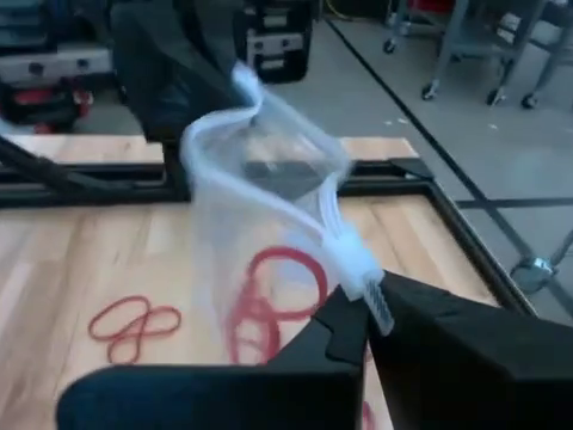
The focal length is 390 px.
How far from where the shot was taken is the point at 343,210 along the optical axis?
21.98 inches

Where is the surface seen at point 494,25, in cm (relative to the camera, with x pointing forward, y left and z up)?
(321.0, -182.4, 166.0)

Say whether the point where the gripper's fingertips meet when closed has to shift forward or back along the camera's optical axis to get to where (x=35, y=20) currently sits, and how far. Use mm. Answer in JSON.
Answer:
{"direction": "forward", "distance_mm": 79}

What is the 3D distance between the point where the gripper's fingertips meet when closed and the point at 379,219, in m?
0.458

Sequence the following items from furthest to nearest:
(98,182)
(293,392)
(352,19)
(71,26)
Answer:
(352,19) > (98,182) > (71,26) > (293,392)

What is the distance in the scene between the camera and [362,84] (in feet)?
9.821

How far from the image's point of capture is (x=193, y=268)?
45.8 cm

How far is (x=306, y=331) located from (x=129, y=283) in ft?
1.341

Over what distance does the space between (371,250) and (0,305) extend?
0.404m

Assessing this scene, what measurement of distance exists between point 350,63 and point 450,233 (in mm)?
3128

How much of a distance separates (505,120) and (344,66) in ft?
4.515

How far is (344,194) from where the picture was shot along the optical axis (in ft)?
1.920

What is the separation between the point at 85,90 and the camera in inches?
8.54

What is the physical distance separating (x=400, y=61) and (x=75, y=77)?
376.6 cm

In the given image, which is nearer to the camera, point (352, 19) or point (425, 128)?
point (425, 128)

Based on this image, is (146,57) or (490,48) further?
(490,48)

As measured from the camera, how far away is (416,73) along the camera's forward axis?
3.297 meters

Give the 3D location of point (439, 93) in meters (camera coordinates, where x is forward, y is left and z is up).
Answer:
(2.976, -1.223, 0.966)

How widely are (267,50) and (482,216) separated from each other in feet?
5.912

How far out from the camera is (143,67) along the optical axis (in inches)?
8.22

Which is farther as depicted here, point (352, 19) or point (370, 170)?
point (352, 19)

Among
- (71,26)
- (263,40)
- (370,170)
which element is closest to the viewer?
(71,26)

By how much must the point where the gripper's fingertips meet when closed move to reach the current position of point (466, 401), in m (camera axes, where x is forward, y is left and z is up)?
(-0.061, 0.000, -0.004)

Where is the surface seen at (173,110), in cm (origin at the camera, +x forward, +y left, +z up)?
(21.8, 6.1, 5.7)

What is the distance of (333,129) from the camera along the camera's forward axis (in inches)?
93.52

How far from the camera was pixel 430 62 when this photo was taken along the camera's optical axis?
356.3cm

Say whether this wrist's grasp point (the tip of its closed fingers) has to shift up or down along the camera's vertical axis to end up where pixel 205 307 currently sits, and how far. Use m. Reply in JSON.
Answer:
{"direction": "down", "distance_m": 0.078}
